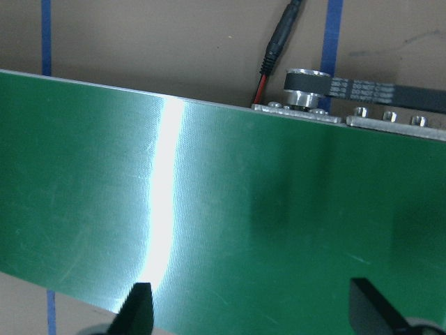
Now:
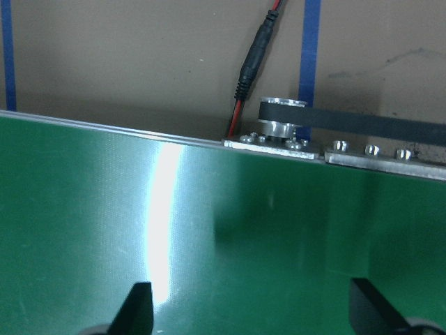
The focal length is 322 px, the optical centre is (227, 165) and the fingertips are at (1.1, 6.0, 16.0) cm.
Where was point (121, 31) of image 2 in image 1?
[154, 7]
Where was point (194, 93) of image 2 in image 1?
[222, 68]
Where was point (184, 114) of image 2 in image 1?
[211, 87]
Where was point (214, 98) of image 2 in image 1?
[241, 73]
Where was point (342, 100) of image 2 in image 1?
[361, 77]
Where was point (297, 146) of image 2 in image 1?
[321, 112]
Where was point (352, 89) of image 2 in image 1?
[371, 67]
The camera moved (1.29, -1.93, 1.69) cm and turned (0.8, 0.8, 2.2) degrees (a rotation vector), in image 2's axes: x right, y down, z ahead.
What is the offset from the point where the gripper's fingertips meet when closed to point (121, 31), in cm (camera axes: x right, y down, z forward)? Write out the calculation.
Match in image 1: (154, 7)
Lens distortion: small
With the camera's turn undone = (154, 7) rotated by (-0.8, -0.8, -2.2) degrees = (144, 15)
Disparity in x = 144 − 121 = 23 px
Pixels from centre = 144 − 227 = -83 px
Depth = (focal length × move right − pixels from centre × move ahead) / disparity = (322 × 1.29 − (-83) × 1.69) / 23 = (415.38 − (-140.27)) / 23 = 555.65 / 23 = 24.2 cm
Right of the camera = (x − centre x) × depth / focal length = (121 − 227) × 24.2 / 322 = -8.0 cm
Down from the camera = (y − centre y) × depth / focal length = (31 − 165) × 24.2 / 322 = -10.1 cm
Offset = (right, down, depth) − fingertips = (-8.0, -10.1, 24.2) − (1.1, 6.0, 16.0) = (-9.1, -16.1, 8.2) cm
Would the fingertips close on that exact spot? no
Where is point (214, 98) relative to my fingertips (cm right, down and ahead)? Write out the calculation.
Match in image 1: (241, 73)
Lens distortion: small
With the camera's turn undone = (241, 73) rotated by (-0.8, -0.8, -2.2) degrees = (233, 78)
Disparity in y = 78 − 98 = -20 px
Pixels from centre = 78 − 165 = -87 px
Depth = (focal length × move down − pixels from centre × move ahead) / disparity = (322 × (-1.93) − (-87) × 1.69) / (-20) = (-621.46 − (-147.03)) / (-20) = -474.43 / (-20) = 23.7 cm
Right of the camera = (x − centre x) × depth / focal length = (214 − 227) × 23.7 / 322 = -1.0 cm
Down from the camera = (y − centre y) × depth / focal length = (98 − 165) × 23.7 / 322 = -4.9 cm
Offset = (right, down, depth) − fingertips = (-1.0, -4.9, 23.7) − (1.1, 6.0, 16.0) = (-2.1, -10.9, 7.7) cm
Would the fingertips close on that exact spot? no
